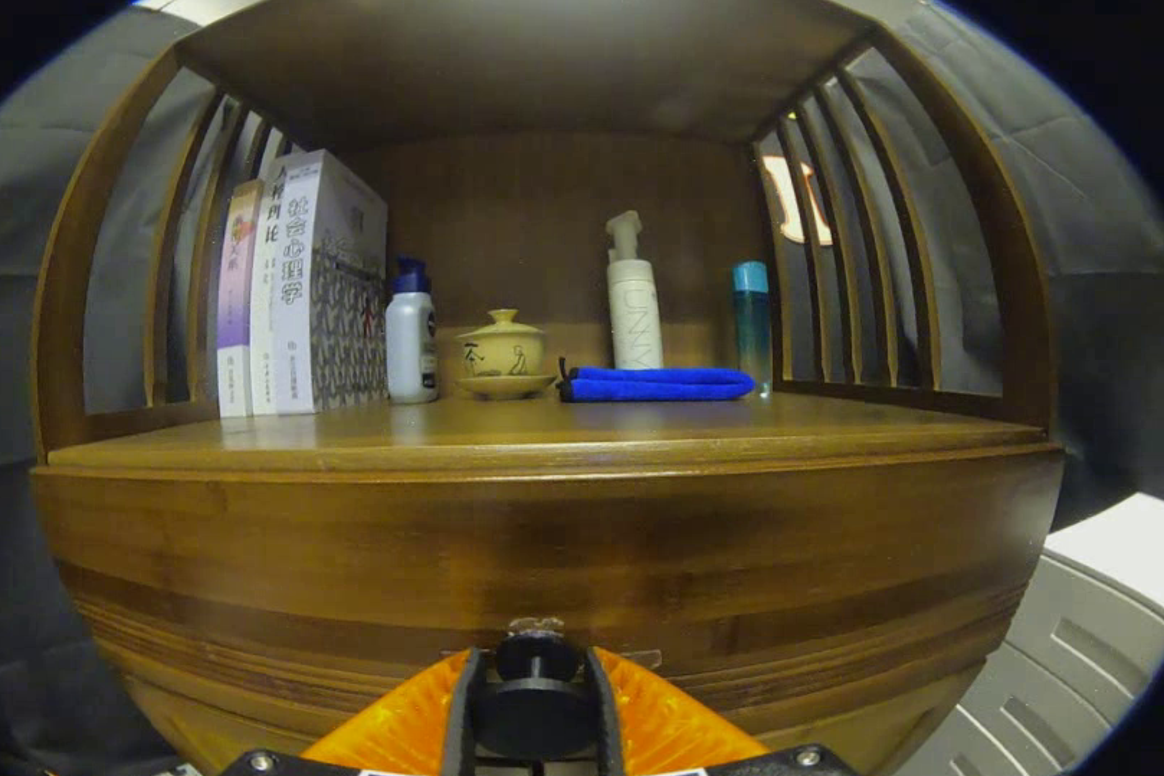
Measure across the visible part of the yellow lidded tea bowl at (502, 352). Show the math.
Real size ≈ 6.7 cm
Edges: (461, 355), (545, 352)
Apparent size = √((545 - 461)² + (355 - 352)²) = 84 px
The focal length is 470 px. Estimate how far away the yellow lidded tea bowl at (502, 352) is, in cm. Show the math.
Depth = focal length × real size / apparent size = 470 × 6.7 / 84 = 37.5 cm
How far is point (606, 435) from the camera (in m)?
0.155
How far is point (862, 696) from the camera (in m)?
0.149
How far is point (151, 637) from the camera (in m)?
0.157
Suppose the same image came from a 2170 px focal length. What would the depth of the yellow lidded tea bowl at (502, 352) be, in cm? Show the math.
Depth = focal length × real size / apparent size = 2170 × 6.7 / 84 = 173.1 cm
